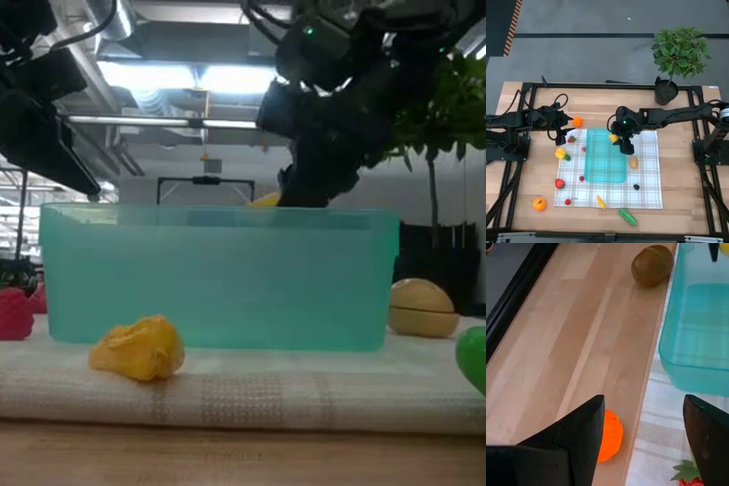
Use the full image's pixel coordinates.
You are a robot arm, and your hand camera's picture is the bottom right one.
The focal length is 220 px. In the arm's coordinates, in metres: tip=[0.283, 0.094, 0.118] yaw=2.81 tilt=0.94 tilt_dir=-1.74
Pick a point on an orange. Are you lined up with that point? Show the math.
Orange: at (609, 435)
Spot straight below the gripper: (662, 453)
Error right in the picture ≈ -0.047 m
Error up in the picture ≈ 0.013 m
Picture right, in the arm's axes = (cos(yaw), sin(yaw)) = (cos(2.81), sin(2.81)) = (-0.946, 0.326)
Picture up, in the arm's axes = (-sin(yaw), cos(yaw)) = (-0.326, -0.946)
Move = error right · picture right + error up · picture up = -0.047 · (-0.946, 0.326) + 0.013 · (-0.326, -0.946) = (0.040, -0.028) m
Goal = tip + move = (0.283, 0.094) + (0.040, -0.028) = (0.323, 0.066) m
Length of the move = √(0.040² + (-0.028)²) = 0.049 m
Lined up (within 0.02 m)? 0.049 ≥ 0.02, so no
